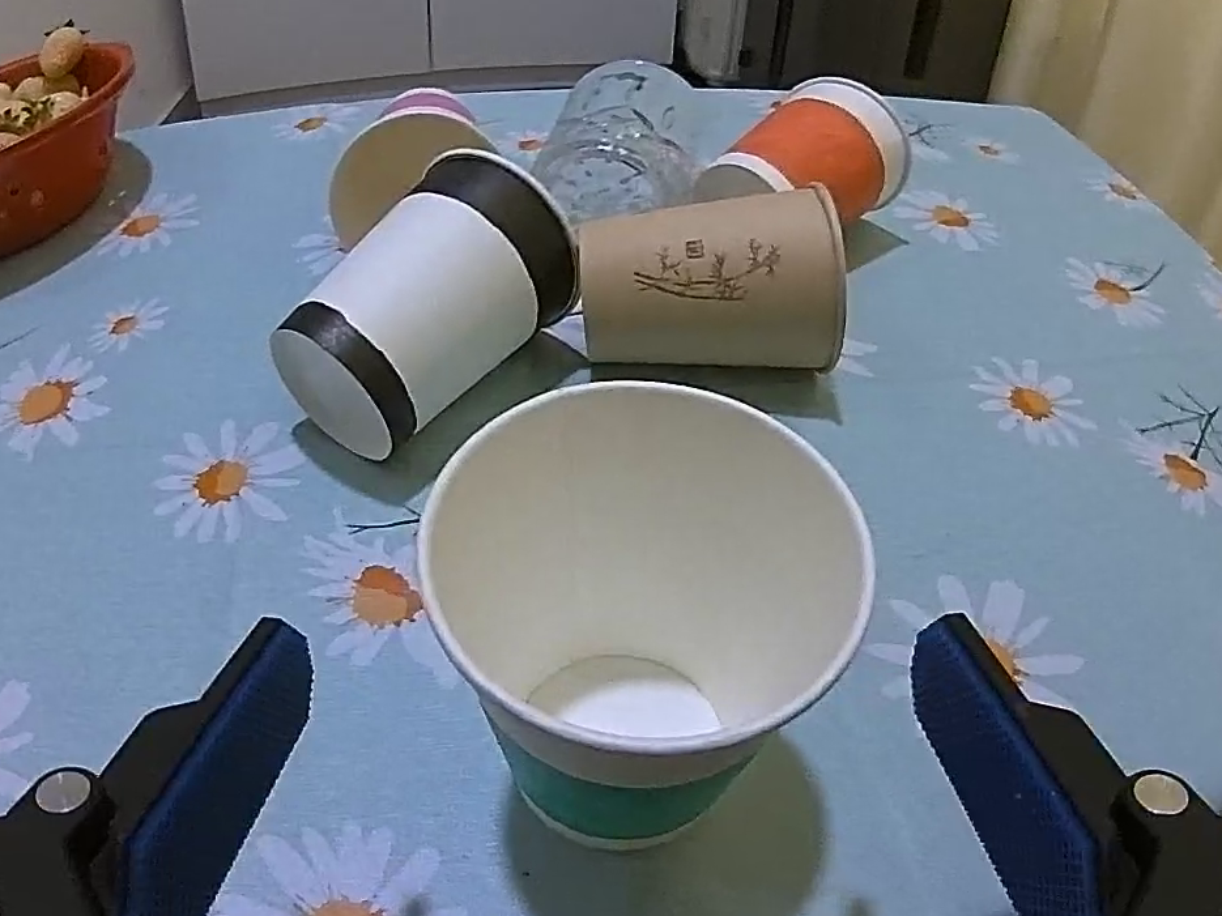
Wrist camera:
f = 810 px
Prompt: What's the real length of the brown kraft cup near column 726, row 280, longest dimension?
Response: 8.8 cm

